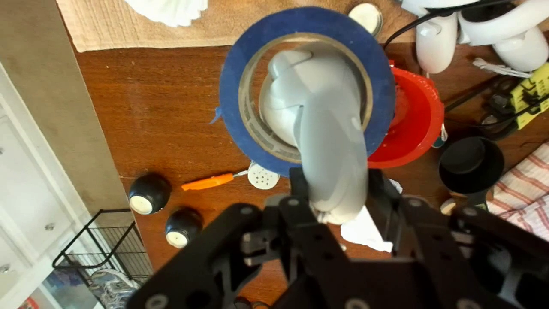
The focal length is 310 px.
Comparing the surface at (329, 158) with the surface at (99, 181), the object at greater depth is the surface at (99, 181).
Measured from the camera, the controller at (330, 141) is 15.3 cm away.
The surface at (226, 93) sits 18.7 cm from the camera.
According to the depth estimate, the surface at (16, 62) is 136.8 cm from the camera.
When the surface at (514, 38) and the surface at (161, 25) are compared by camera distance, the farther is the surface at (161, 25).
